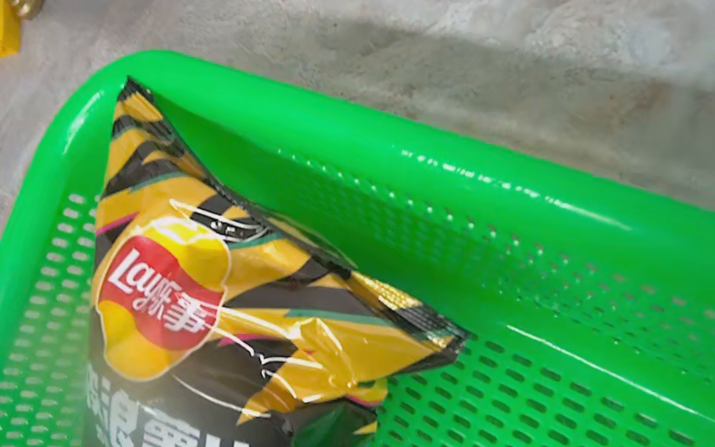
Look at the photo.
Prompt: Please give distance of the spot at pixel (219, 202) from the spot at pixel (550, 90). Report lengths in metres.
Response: A straight line from the spot at pixel (219, 202) to the spot at pixel (550, 90) would be 0.156 metres long.

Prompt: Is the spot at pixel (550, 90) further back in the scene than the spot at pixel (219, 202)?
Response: Yes

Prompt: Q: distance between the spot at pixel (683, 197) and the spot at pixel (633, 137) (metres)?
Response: Measured point to point, the spot at pixel (683, 197) and the spot at pixel (633, 137) are 0.030 metres apart.

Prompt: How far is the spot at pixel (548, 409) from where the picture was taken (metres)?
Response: The spot at pixel (548, 409) sits 0.230 metres from the camera.

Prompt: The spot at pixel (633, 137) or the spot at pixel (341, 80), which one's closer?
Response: In this photo, of the spot at pixel (341, 80) and the spot at pixel (633, 137), the one closer to the camera is the spot at pixel (633, 137).

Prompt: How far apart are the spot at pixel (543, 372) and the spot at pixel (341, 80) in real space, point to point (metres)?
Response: The straight-line distance between the spot at pixel (543, 372) and the spot at pixel (341, 80) is 0.174 metres.

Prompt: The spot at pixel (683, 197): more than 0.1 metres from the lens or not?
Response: Yes

